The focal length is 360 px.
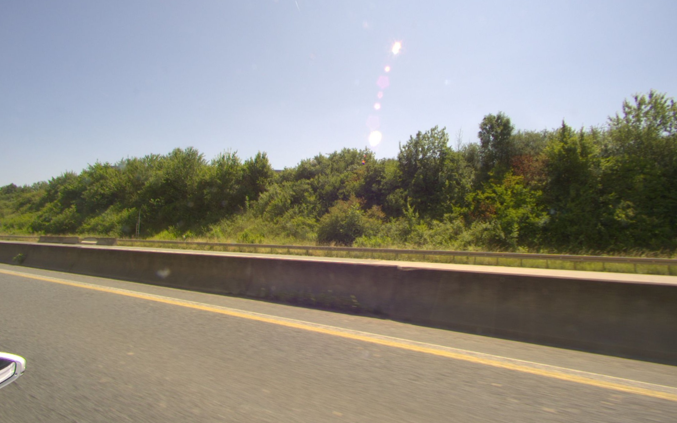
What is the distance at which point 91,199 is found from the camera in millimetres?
63312

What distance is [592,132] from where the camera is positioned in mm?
28946

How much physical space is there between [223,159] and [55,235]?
1101 inches

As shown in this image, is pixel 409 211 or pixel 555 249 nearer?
pixel 555 249

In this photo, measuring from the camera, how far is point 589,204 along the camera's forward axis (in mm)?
23679

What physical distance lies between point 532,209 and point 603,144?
29.3 feet

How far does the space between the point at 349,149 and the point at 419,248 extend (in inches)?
904

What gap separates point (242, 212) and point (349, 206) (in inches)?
680

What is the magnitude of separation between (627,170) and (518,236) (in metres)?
8.14

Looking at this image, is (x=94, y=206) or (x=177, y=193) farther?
(x=94, y=206)

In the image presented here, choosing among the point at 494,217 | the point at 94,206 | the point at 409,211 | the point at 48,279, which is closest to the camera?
the point at 48,279

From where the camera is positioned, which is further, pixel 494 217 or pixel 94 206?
pixel 94 206

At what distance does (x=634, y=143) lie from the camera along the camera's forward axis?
27.3 meters

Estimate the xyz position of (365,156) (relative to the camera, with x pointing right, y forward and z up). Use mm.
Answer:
(3249, 44097, 6458)

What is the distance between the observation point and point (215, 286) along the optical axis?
812cm

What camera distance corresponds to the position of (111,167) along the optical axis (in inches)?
2834

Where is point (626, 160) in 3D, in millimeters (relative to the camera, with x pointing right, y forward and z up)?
(19458, 24095, 3328)

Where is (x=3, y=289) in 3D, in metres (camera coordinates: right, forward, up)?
(-7.65, 8.34, -1.72)

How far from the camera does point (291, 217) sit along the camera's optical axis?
39.8 metres

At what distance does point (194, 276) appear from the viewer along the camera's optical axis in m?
8.68

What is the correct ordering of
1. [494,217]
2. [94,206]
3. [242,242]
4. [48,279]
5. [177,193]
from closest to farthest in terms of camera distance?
[48,279] < [494,217] < [242,242] < [177,193] < [94,206]

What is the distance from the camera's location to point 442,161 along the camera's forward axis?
3497cm

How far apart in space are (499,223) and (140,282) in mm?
23782
